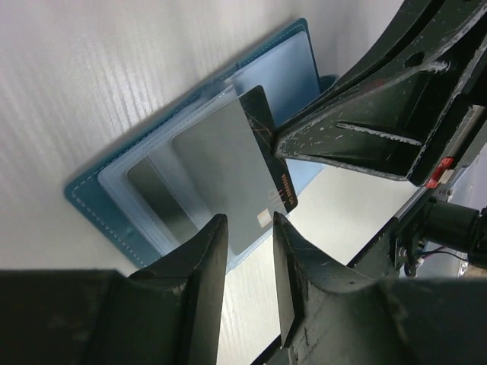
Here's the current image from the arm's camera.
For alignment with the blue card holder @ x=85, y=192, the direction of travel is left.
